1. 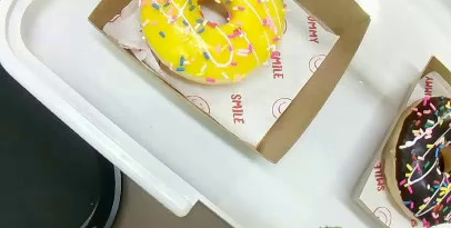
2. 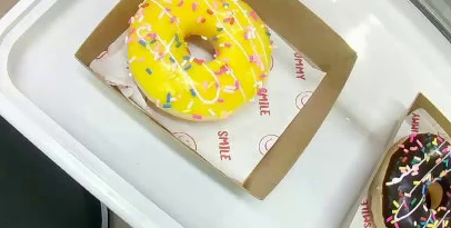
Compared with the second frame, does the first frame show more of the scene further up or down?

Down

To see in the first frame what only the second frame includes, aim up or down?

Up

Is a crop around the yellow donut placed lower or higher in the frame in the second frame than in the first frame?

Lower

